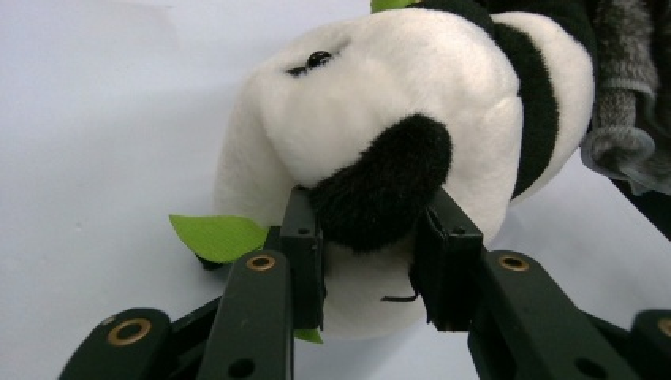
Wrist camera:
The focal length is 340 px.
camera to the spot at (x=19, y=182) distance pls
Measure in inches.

Its depth is about 6.0 inches.

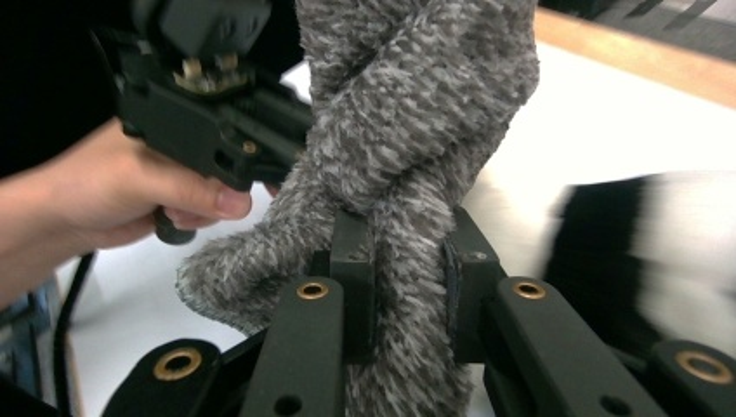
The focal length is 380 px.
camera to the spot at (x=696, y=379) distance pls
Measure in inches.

Its depth is about 2.0 inches.

